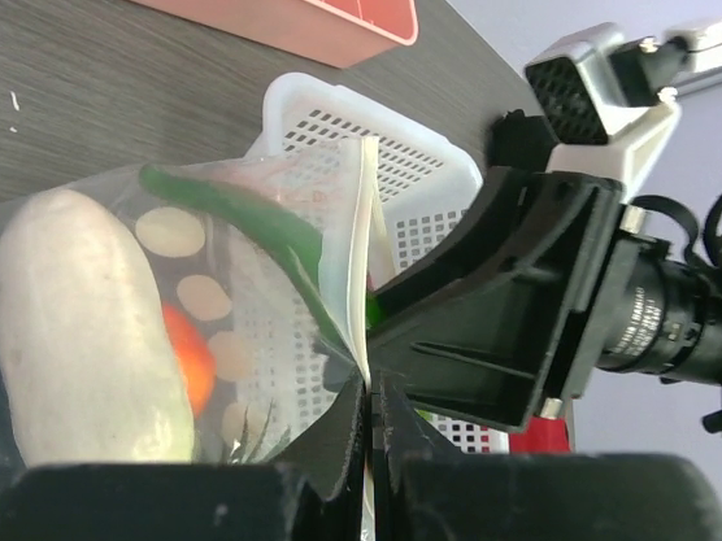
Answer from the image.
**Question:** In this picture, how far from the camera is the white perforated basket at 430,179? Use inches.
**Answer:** The camera is 19.5 in from the white perforated basket at 430,179.

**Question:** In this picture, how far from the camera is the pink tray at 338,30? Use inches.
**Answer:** The camera is 16.8 in from the pink tray at 338,30.

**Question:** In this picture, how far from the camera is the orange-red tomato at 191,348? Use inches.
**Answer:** The camera is 7.8 in from the orange-red tomato at 191,348.

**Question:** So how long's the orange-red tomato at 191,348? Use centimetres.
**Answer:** 3.7 cm, roughly.

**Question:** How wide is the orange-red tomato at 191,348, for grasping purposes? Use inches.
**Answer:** It's about 0.5 in across.

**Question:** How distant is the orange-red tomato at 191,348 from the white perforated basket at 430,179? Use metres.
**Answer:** Straight line: 0.350 m.

